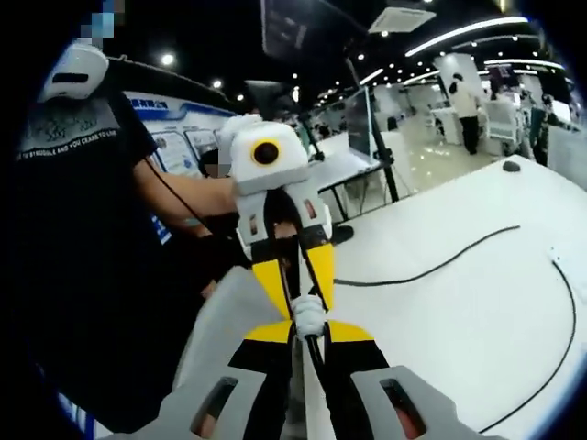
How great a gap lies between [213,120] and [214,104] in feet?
1.45

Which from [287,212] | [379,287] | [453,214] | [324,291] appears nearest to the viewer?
[324,291]

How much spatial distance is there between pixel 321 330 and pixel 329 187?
0.51 meters

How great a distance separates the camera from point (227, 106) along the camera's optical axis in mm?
3067

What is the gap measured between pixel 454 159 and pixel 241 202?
3571 mm

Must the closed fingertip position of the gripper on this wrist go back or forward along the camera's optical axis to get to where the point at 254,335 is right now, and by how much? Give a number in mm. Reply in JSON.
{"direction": "back", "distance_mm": 46}

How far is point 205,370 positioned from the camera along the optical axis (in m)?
0.20

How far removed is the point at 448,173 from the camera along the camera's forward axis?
210.8 cm

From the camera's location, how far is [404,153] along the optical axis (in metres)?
1.82

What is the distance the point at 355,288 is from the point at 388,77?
6268 mm

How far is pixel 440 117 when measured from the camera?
8.856 ft

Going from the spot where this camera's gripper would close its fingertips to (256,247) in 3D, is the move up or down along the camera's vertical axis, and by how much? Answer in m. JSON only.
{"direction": "up", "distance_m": 0.046}

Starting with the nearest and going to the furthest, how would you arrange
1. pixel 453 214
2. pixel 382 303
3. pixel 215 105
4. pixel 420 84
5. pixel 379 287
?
pixel 382 303
pixel 379 287
pixel 453 214
pixel 215 105
pixel 420 84

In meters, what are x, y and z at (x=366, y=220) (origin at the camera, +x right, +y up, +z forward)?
(0.204, 0.023, 0.591)

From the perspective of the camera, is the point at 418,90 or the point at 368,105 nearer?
the point at 368,105

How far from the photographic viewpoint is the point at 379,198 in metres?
2.11

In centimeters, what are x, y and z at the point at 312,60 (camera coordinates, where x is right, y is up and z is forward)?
(23.3, 373.8, 314.9)

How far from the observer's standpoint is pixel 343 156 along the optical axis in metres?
0.83

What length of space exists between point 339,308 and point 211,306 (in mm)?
241

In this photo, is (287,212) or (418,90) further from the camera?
(418,90)

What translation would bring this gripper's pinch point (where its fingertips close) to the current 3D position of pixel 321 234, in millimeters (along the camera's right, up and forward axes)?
(12, 56, 33)

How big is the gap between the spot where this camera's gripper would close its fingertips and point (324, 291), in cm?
2.3

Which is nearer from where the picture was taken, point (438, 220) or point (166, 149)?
point (438, 220)

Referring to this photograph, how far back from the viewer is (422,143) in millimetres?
3515

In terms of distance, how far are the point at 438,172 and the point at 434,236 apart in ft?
8.60

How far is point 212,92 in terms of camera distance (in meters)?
2.36

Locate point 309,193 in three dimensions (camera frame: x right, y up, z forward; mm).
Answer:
(7, 30, 169)
